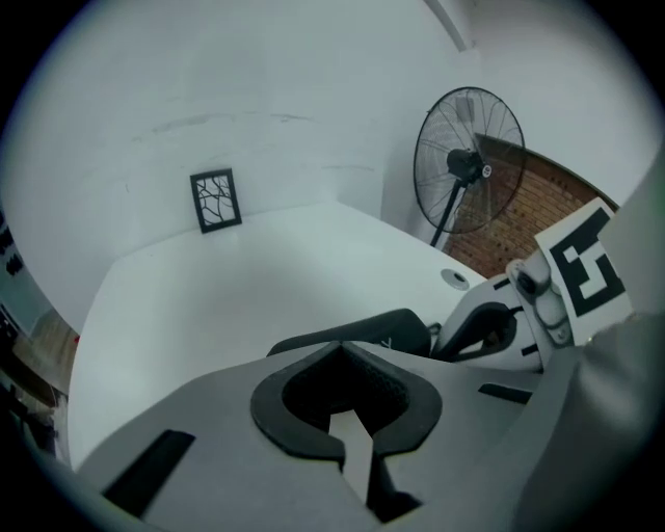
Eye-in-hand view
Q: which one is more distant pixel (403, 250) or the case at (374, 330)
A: Pixel (403, 250)
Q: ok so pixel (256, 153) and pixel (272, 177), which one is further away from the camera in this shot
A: Pixel (272, 177)
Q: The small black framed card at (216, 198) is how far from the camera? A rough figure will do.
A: Roughly 335 millimeters
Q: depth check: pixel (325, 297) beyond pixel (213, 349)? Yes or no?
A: Yes
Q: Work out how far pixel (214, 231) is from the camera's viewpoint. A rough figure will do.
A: Roughly 347 millimeters
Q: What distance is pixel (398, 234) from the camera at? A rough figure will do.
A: Roughly 423 millimeters
